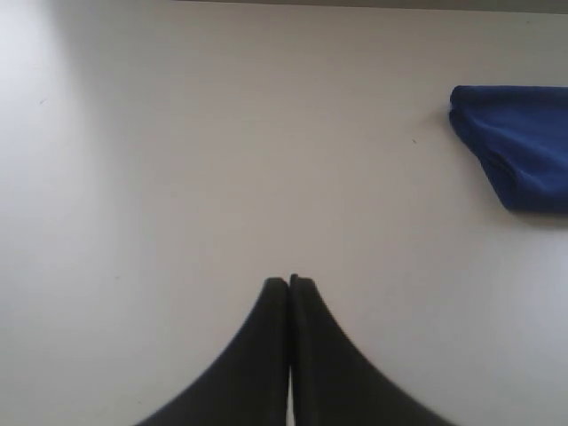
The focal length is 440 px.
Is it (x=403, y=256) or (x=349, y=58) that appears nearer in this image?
(x=403, y=256)

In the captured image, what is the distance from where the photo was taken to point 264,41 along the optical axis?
22.68 inches

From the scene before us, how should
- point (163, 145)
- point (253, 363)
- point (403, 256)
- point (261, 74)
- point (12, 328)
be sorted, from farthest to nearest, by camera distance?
point (261, 74) > point (163, 145) > point (403, 256) > point (12, 328) > point (253, 363)

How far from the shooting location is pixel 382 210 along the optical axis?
0.337 metres

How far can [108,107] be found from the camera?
0.435 m

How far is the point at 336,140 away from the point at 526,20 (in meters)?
0.454

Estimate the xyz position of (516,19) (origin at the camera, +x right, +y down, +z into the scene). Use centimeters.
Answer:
(35.3, -26.3, 66.7)

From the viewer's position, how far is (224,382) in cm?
7.1

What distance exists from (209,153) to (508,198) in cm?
24.7

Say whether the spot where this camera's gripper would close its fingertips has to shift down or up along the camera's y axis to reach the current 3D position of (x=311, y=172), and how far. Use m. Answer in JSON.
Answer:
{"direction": "up", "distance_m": 0.049}

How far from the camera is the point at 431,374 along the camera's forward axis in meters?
0.238

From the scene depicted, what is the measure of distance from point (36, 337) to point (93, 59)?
36.8 cm

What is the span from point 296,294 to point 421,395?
16.4 centimetres

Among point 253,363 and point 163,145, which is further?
point 163,145

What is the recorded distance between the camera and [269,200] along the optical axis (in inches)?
13.39

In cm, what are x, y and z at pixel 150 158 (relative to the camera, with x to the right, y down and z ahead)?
(-11.3, -3.0, 37.4)

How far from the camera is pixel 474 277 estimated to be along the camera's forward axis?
0.956ft

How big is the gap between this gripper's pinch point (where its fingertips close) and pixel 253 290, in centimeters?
15.9

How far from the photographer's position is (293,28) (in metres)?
0.611

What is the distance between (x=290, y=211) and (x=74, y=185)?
0.170 meters

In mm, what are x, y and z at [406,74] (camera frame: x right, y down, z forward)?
(144, -138, 513)

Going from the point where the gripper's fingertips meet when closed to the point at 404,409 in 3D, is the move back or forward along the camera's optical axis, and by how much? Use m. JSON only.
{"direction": "back", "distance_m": 0.057}

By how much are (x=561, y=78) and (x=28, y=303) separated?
1.868 feet

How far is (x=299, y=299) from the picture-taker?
101 mm

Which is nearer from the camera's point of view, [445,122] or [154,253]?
[154,253]

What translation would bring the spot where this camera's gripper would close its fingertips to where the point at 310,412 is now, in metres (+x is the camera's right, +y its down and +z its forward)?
(0.002, -0.001, -0.057)

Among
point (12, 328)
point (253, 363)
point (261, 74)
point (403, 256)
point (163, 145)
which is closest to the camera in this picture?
point (253, 363)
